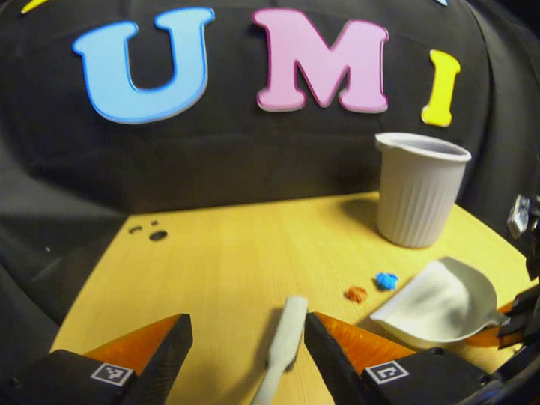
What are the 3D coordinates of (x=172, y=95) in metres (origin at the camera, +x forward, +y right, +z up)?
(0.422, -0.194, 0.256)

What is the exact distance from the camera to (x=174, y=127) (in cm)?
48.8

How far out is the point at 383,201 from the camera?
1.709ft

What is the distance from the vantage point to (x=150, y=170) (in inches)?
21.13

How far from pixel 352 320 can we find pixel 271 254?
0.236 meters

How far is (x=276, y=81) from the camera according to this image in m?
0.465

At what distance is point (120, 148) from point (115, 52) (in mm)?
264

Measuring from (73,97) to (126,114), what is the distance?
0.151m

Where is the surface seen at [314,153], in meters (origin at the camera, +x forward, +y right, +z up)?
(0.607, 0.117, 0.143)

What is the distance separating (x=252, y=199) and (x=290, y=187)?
0.112m

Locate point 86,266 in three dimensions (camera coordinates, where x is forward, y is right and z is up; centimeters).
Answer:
(49.9, -50.3, -20.0)

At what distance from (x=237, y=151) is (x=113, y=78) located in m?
0.353

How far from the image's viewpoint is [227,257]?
1.615ft

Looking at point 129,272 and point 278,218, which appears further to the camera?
point 278,218

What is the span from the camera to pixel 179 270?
446mm

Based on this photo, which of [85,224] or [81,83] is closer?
[81,83]

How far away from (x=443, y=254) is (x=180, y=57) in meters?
0.772

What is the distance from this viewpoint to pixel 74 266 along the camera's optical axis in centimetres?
48.8

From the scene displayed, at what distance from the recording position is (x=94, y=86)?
0.352 meters

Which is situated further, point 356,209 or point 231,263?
point 356,209

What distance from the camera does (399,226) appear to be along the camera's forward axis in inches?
19.49
